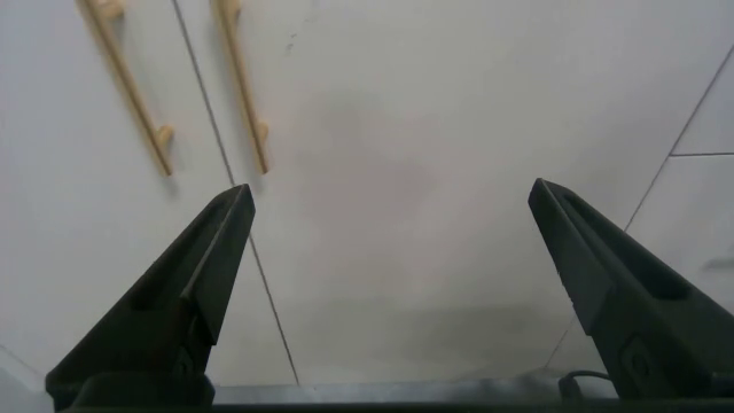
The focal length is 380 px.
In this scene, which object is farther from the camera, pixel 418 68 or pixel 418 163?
pixel 418 163

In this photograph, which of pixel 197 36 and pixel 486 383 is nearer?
pixel 197 36

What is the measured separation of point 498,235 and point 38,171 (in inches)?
16.89

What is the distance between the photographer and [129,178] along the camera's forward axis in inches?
12.79

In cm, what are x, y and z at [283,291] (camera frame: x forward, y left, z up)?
(44.6, 9.7, -9.7)

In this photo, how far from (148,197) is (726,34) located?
1.553ft

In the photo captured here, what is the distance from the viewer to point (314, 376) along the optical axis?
1.994 feet

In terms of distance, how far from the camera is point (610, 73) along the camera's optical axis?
278mm

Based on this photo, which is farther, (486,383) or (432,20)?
(486,383)

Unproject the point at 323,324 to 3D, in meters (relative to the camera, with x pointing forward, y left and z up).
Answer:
(0.496, 0.055, -0.151)

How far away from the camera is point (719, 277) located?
0.459 metres

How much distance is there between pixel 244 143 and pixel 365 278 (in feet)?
0.684

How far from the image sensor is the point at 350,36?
0.253 m

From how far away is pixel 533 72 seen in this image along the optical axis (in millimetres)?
275

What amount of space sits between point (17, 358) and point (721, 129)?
2.834 ft

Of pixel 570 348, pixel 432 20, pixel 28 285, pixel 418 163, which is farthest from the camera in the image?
pixel 570 348

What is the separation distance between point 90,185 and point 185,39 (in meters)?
0.172

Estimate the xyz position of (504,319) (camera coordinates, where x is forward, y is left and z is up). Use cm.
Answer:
(50.3, -18.7, -14.7)

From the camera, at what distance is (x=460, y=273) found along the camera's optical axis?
1.420ft

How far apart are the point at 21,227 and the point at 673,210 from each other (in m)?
0.648

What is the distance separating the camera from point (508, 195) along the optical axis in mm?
355

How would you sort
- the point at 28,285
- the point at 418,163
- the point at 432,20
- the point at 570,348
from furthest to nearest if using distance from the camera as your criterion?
the point at 570,348
the point at 28,285
the point at 418,163
the point at 432,20

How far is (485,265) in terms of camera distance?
425 millimetres
